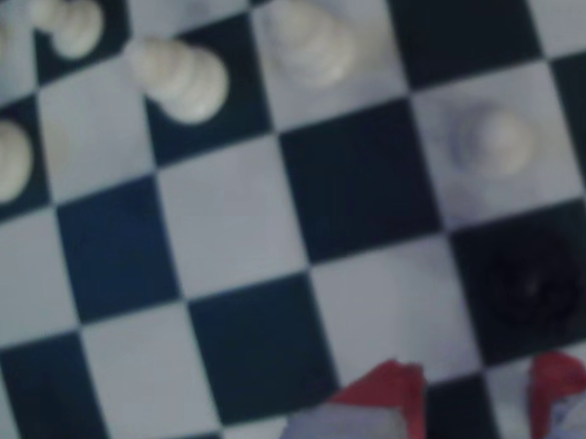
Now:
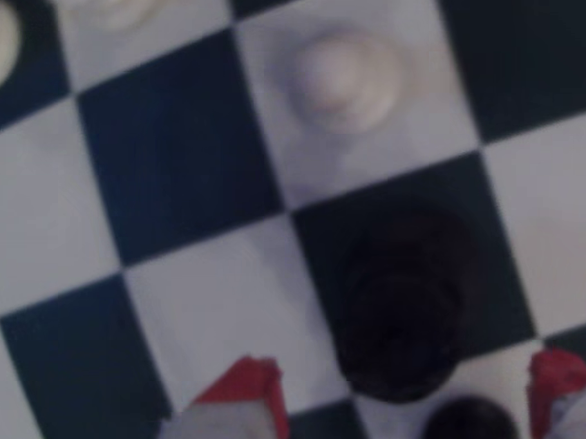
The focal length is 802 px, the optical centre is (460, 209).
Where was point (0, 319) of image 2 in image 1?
[190, 303]
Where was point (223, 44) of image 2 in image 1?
[402, 108]
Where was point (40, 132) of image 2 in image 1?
[243, 159]
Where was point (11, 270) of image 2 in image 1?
[206, 263]
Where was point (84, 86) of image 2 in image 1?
[285, 128]
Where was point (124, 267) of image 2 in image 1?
[311, 265]
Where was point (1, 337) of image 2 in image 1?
[188, 318]
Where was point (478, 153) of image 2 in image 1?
[583, 198]
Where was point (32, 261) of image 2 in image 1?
[227, 258]
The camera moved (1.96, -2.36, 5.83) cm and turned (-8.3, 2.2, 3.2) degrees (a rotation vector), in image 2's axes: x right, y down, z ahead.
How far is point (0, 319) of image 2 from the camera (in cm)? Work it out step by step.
Match in image 1: (190, 303)
Lens distortion: too large to triangulate
Depth ≈ 14.4 cm
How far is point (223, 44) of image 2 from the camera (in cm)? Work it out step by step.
Match in image 1: (402, 108)
Lens distortion: too large to triangulate
Depth ≈ 14.2 cm
